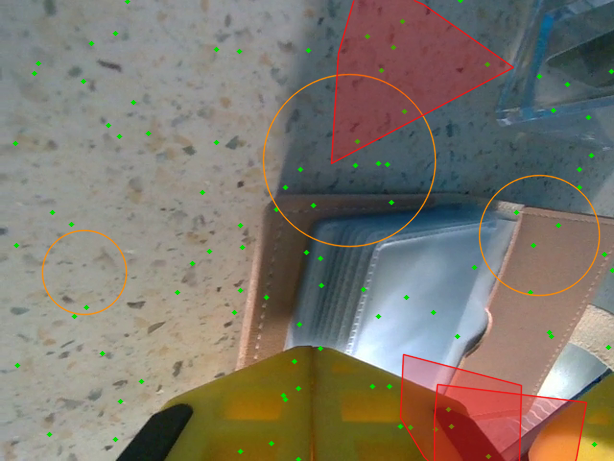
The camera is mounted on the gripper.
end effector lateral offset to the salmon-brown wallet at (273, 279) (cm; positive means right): -0.9
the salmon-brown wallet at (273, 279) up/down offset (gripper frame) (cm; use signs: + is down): -2.3
